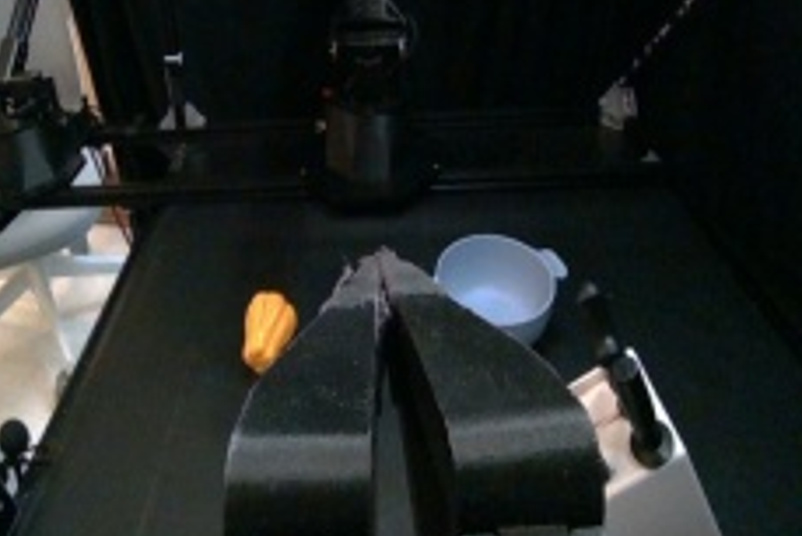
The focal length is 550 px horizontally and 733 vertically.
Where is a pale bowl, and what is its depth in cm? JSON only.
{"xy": [495, 285], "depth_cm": 61.3}
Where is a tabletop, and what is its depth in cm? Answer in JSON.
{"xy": [204, 436], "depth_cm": 49.2}
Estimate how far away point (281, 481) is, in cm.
7.1
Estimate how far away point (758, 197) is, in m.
0.634
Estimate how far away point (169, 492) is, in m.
0.451
